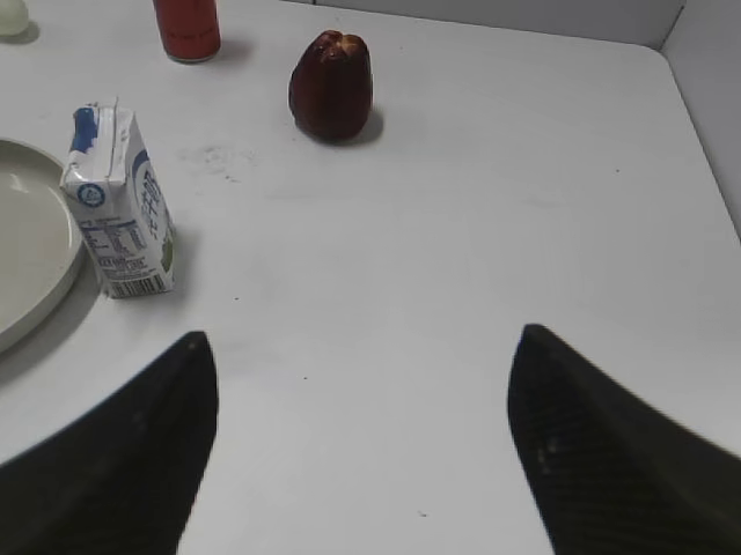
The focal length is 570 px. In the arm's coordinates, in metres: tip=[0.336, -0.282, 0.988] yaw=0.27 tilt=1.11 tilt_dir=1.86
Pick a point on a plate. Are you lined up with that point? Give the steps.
Plate: at (39, 234)
Where the gripper would land if it went straight down: below the picture
Error right in the picture ≈ -0.222 m
Error up in the picture ≈ 0.203 m
Picture right, in the arm's axes = (cos(yaw), sin(yaw)) = (cos(0.27), sin(0.27)) = (0.964, 0.267)
Picture up, in the arm's axes = (-sin(yaw), cos(yaw)) = (-0.267, 0.964)
Move = error right · picture right + error up · picture up = -0.222 · (0.964, 0.267) + 0.203 · (-0.267, 0.964) = (-0.268, 0.136) m
Target = tip + move = (0.336, -0.282) + (-0.268, 0.136) = (0.068, -0.146) m
Length of the move = √((-0.268)² + 0.136²) = 0.301 m
Lined up (within 0.02 m)? 0.301 ≥ 0.02, so no
